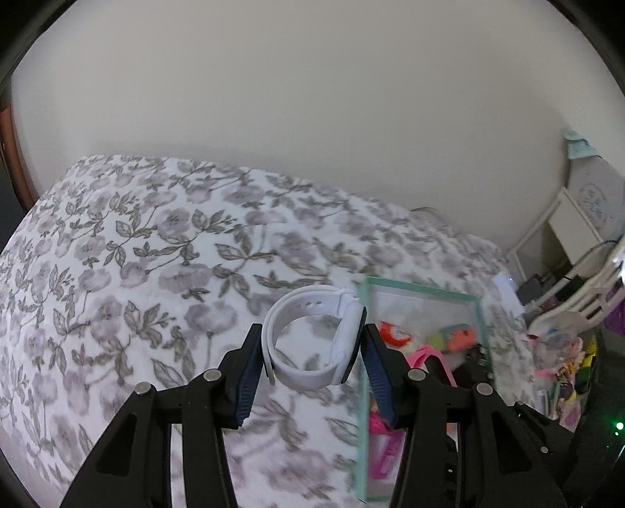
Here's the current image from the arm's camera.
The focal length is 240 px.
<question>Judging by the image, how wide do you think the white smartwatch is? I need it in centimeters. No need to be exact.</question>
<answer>5</answer>
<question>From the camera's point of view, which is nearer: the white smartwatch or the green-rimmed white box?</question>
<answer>white smartwatch</answer>
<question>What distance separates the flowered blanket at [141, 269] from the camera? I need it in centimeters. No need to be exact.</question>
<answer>29</answer>
